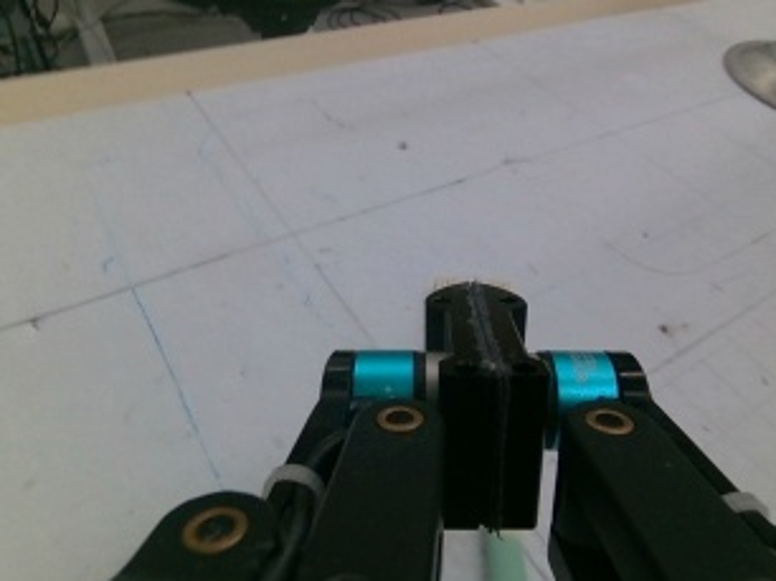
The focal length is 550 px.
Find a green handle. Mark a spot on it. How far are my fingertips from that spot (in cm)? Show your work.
Where the fingertips would meet: at (462, 340), depth ≈ 11.4 cm
Green handle: at (505, 574), depth ≈ 15.0 cm
Ahead = object depth - fingertip depth = 15.0 - 11.4 = 3.6 cm
Right of the fingertips ≈ 1.5 cm
Down from the fingertips ≈ 6.7 cm
Distance = √(ahead² + right² + down²) = √(3.6² + 1.5² + 6.7²) = 7.8 cm
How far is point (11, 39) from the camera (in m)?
1.283
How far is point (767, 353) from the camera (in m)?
0.216
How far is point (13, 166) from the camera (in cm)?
24.3
